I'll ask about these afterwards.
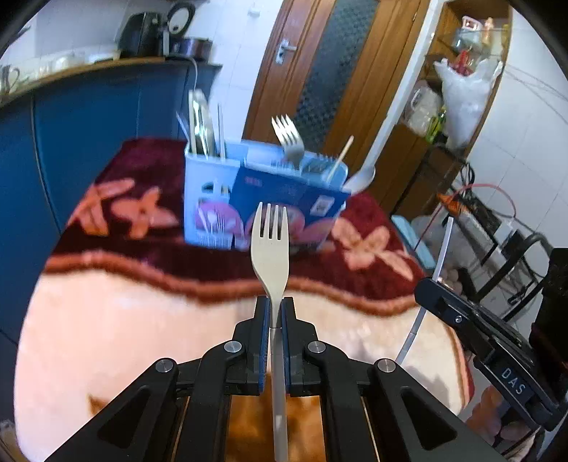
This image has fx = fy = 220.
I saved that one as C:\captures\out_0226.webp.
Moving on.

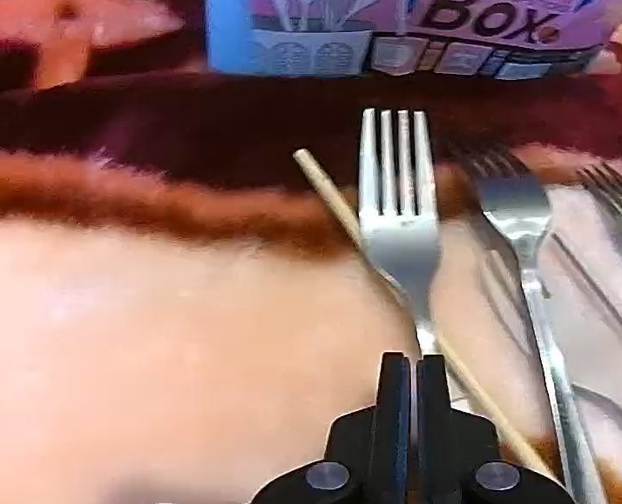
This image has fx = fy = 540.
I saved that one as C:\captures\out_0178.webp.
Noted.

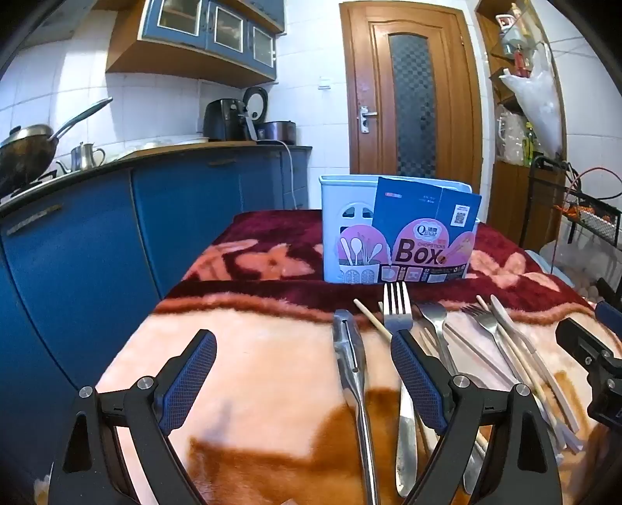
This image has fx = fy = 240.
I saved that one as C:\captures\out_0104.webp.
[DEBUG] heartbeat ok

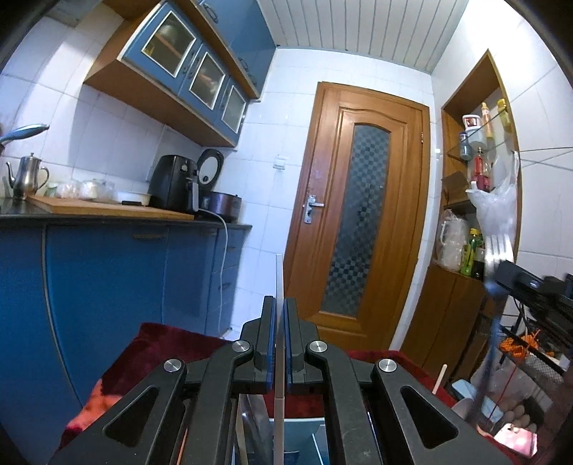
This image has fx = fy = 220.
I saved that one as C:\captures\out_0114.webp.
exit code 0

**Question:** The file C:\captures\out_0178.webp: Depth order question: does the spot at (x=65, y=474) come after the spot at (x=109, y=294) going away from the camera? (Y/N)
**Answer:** N.

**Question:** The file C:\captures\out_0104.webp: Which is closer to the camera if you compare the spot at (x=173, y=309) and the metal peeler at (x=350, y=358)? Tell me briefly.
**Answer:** Going with the metal peeler at (x=350, y=358).

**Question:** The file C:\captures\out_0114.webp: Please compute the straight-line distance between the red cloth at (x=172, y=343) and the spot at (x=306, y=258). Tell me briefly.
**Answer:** Approximately 1107 millimeters.

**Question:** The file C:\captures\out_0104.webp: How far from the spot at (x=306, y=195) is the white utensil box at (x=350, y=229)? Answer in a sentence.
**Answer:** It's about 1407 millimeters.

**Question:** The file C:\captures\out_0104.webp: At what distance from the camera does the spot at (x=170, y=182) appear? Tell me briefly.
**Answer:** 579 millimeters from the camera.

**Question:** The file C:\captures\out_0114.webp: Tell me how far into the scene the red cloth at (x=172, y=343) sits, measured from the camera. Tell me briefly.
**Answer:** Estimated at 332 millimeters.

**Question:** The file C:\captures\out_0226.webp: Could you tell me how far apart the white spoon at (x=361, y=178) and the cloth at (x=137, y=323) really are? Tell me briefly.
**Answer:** Best guess: 300 millimeters.

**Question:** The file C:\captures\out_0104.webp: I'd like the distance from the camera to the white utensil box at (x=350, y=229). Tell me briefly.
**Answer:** About 228 millimeters.

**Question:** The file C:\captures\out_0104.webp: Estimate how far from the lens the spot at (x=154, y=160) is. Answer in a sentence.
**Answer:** I'd estimate 504 millimeters.

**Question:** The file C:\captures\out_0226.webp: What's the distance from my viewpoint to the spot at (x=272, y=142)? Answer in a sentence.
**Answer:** I'd estimate 1446 millimeters.

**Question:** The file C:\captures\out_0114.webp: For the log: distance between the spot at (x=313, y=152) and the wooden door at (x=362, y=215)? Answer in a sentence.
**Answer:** I'd say 508 millimeters.

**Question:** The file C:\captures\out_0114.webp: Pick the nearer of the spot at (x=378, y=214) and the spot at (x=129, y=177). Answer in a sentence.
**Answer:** The spot at (x=129, y=177) sits closer.

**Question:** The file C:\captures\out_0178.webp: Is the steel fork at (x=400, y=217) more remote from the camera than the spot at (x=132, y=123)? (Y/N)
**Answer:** N.

